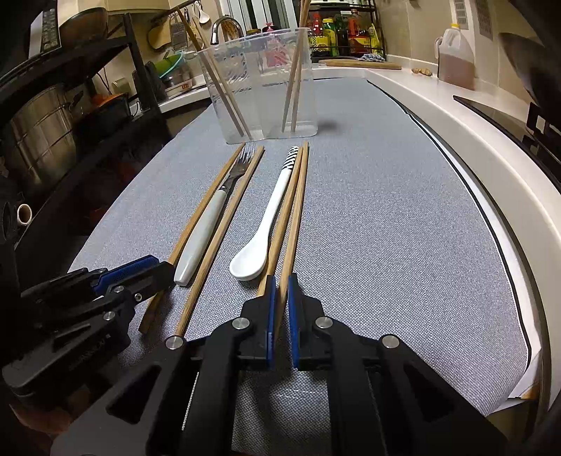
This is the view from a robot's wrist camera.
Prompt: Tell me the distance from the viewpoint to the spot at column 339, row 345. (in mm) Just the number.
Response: 66

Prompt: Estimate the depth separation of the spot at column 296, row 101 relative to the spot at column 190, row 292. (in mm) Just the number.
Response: 118

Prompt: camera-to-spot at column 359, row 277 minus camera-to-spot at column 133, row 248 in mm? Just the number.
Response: -55

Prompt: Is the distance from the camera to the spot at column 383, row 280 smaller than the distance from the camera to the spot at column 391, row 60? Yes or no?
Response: yes

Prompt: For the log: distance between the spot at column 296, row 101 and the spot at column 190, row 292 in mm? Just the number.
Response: 260

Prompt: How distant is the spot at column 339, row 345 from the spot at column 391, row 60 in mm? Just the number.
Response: 1148

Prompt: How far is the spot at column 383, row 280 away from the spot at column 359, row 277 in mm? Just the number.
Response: 16

